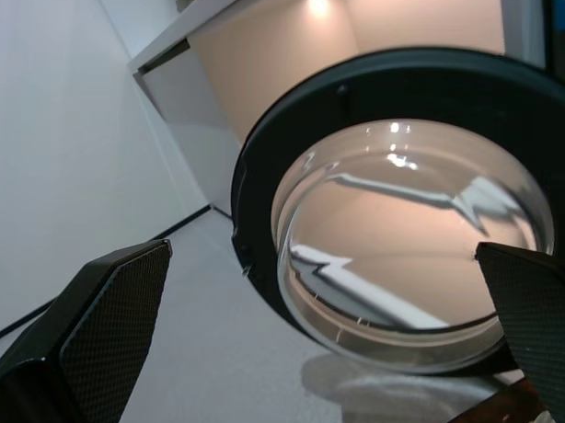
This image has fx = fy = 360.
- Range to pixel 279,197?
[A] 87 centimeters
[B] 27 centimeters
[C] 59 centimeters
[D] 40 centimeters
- D
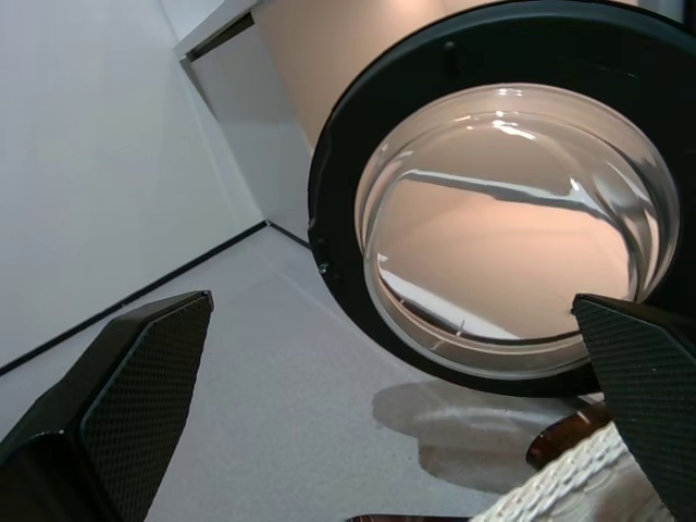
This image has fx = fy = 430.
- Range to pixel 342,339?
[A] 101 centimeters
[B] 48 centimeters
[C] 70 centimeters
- A
